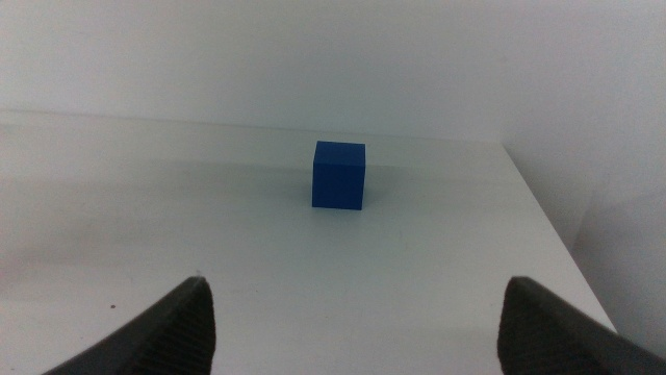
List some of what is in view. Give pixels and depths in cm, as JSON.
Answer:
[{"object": "blue cube", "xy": [339, 175], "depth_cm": 45.6}]

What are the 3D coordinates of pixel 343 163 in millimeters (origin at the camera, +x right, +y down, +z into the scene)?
(17, -26, 453)

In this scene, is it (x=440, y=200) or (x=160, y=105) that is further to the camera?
(x=160, y=105)

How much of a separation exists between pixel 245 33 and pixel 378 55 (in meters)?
0.169

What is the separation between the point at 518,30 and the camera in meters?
0.579

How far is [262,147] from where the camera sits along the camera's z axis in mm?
595

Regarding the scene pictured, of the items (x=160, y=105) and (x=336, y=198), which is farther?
(x=160, y=105)

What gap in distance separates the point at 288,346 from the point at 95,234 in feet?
0.696

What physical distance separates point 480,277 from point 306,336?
0.161 m

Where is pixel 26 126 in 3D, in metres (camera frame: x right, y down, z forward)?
(-0.383, -0.081, 0.604)

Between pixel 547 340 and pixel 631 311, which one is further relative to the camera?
pixel 631 311

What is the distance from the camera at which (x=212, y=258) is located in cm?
39.7

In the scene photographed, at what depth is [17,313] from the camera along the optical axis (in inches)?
12.99

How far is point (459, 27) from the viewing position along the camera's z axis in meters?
0.579

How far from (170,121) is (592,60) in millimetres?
556

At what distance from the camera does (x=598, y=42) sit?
22.90 inches

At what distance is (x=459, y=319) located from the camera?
0.352 metres

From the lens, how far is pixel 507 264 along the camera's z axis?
41.5cm
